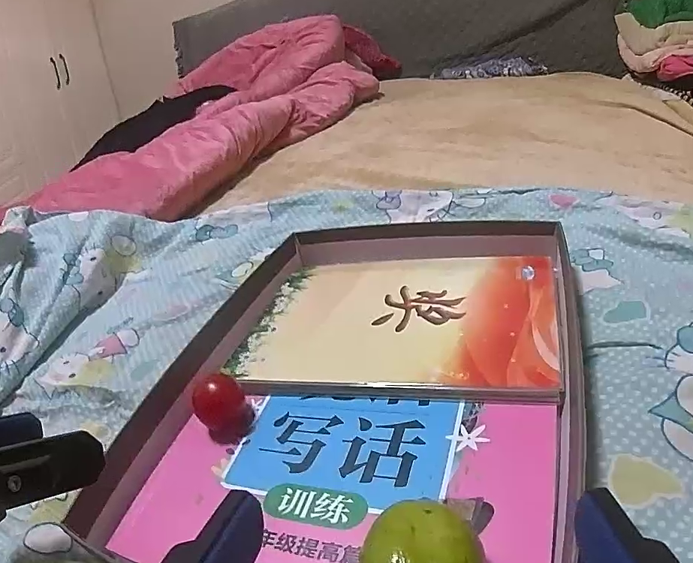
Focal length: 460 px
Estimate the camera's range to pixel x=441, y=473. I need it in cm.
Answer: about 18.6 cm
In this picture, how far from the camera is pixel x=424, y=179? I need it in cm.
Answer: about 55.1 cm
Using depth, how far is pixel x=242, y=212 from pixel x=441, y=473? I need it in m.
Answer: about 0.414 m
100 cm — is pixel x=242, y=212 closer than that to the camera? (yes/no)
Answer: yes
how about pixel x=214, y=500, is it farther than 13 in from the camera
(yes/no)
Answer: no
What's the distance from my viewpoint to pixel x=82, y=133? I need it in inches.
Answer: about 91.4 in
